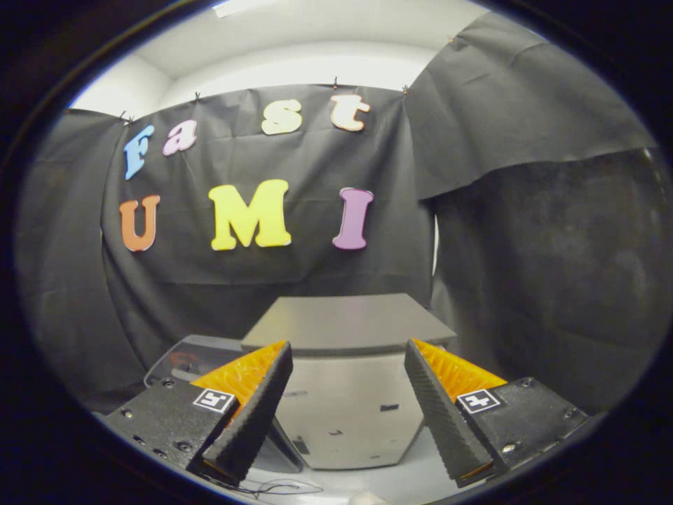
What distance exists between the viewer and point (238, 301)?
91.1 centimetres

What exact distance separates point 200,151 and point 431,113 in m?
0.978

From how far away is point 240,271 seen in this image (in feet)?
2.924

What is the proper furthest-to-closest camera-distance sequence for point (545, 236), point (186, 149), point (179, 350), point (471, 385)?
point (186, 149), point (179, 350), point (545, 236), point (471, 385)

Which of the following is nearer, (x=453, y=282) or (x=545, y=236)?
(x=545, y=236)

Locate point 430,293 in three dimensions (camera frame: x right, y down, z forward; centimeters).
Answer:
(36.2, 18.3, 81.3)

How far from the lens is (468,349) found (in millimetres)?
582

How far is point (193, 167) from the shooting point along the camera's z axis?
797mm

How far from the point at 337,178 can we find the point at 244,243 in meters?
0.486

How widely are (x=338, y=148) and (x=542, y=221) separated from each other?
2.666 ft

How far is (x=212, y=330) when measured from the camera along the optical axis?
91.1 cm

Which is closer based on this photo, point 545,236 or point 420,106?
point 545,236

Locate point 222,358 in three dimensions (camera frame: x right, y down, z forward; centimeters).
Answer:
(-36.4, 37.5, 56.3)

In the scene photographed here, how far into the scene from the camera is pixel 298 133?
2.776 ft

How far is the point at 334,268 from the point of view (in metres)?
0.943

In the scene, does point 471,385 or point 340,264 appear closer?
point 471,385

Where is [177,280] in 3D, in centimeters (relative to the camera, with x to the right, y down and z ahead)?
(-76.0, 14.4, 86.2)

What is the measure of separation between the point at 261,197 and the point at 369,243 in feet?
1.600

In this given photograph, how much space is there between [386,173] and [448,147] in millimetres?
329

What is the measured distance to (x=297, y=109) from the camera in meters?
0.832

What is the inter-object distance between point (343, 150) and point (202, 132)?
70.1 centimetres

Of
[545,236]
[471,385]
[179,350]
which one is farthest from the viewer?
[179,350]

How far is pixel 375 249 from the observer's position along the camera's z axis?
896 mm
